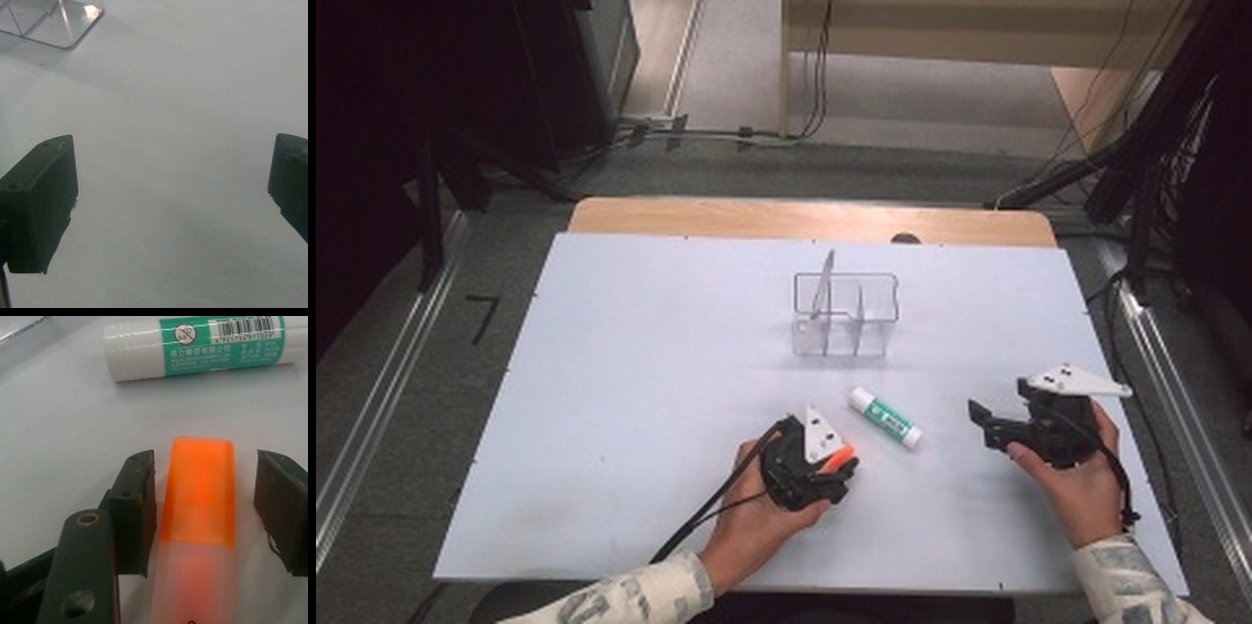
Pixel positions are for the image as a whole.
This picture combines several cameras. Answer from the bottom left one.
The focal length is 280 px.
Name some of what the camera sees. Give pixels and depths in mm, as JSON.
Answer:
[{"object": "orange highlighter", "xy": [198, 509], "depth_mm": 90}]

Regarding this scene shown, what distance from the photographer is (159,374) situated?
0.13 metres

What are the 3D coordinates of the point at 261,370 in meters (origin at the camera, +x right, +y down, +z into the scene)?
(0.056, -0.052, 0.139)

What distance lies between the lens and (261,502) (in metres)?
0.10

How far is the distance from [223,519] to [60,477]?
68 millimetres

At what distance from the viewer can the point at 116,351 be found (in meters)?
0.12

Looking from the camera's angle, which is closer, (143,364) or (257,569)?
(257,569)

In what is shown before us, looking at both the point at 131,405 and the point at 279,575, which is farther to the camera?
the point at 131,405

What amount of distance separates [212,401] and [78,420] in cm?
6.3

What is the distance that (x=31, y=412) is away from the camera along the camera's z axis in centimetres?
13.6

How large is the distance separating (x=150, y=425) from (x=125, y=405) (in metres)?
0.02

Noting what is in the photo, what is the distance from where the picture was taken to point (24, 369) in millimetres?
151

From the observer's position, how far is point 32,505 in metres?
0.11

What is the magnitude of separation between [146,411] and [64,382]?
0.05 metres

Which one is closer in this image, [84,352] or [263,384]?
[263,384]

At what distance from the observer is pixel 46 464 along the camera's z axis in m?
0.12

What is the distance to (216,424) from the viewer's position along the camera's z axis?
0.409 ft

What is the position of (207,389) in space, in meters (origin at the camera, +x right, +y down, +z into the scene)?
(0.027, -0.040, 0.135)
